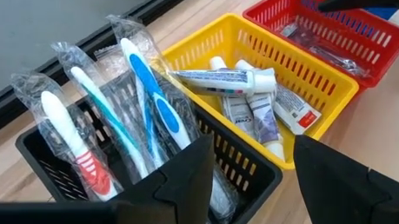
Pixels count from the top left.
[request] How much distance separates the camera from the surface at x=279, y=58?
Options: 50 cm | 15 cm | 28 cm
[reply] 28 cm
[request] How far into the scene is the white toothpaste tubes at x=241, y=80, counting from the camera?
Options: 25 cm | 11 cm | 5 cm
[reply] 25 cm
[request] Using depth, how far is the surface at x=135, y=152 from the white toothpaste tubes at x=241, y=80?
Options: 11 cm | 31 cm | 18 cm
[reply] 11 cm
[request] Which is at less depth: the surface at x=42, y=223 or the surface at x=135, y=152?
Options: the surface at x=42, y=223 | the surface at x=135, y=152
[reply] the surface at x=42, y=223
